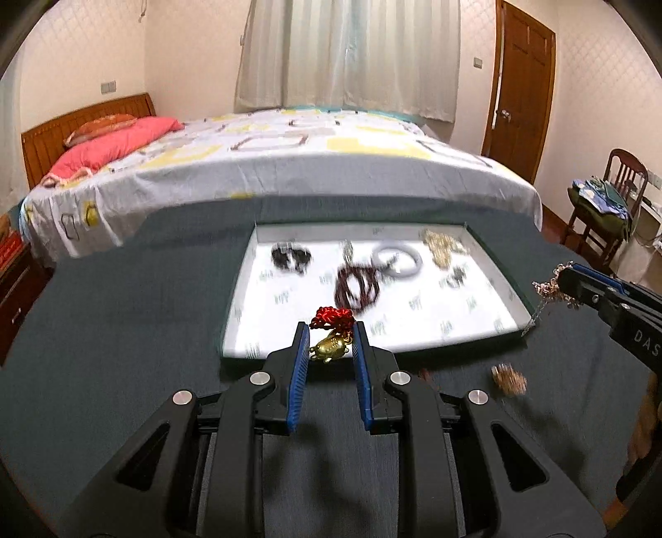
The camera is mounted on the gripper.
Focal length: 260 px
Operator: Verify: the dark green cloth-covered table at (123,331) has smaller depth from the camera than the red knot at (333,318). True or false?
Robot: false
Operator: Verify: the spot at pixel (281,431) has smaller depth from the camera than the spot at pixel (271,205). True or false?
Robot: true
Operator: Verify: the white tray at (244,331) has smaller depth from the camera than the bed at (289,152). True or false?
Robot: true
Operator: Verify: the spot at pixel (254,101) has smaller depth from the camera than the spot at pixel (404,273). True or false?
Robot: false
